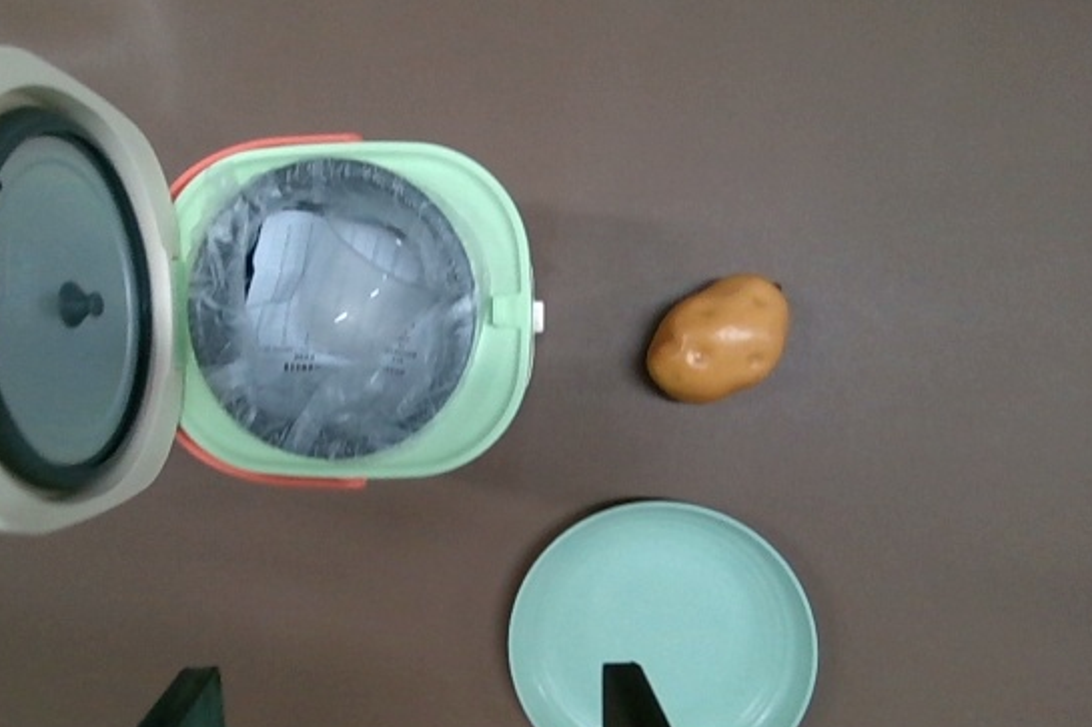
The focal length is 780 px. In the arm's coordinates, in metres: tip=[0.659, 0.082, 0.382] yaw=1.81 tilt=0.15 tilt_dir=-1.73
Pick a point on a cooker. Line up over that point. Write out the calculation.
Cooker: pixel (439, 401)
Spot straight below the gripper: (535, 439)
Error right in the image ~ -0.032 m
Error up in the image ~ 0.040 m
Image right, in the arm's axes = (cos(yaw), sin(yaw)) = (cos(1.81), sin(1.81)) = (-0.237, 0.972)
Image up, in the arm's axes = (-sin(yaw), cos(yaw)) = (-0.972, -0.237)
Move = error right * image right + error up * image up = -0.032 * (-0.237, 0.972) + 0.040 * (-0.972, -0.237) = (-0.031, -0.041) m
New position = tip + move = (0.659, 0.082) + (-0.031, -0.041) = (0.628, 0.041) m
Distance to move = sqrt((-0.031)**2 + (-0.041)**2) = 0.051 m
Lined up already (within 0.02 m)? 0.051 >= 0.02, so no
